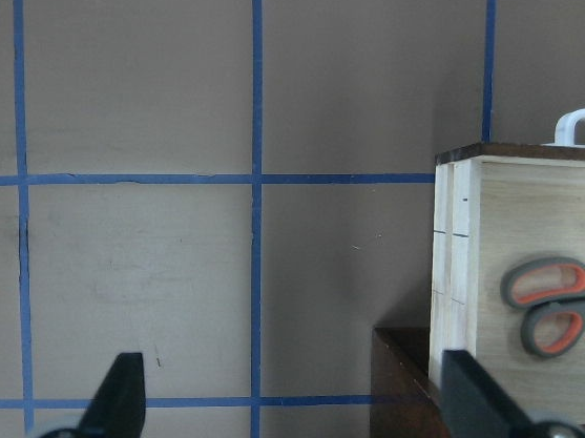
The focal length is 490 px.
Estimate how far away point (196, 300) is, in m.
0.52
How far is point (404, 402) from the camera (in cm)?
42.1
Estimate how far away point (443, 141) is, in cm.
51.2
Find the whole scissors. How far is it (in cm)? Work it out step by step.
Position in the image: (554, 301)
Edge pixels: (542, 258), (542, 356)
Span in pixels = 356 - 258 = 98 px
Actual span: about 7.9 cm
Depth = focal length * actual span / span in pixels = 490 * 7.9 / 98 = 39.5 cm
